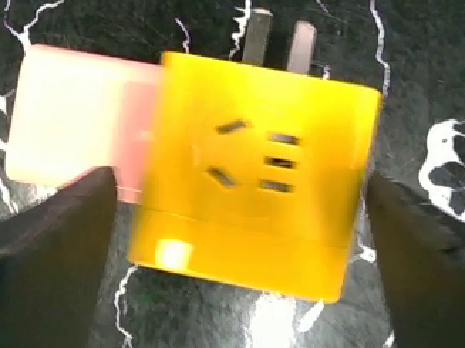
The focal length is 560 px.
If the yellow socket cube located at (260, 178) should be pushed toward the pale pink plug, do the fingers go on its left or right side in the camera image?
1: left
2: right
2

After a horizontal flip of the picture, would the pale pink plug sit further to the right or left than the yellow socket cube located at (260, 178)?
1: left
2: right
2

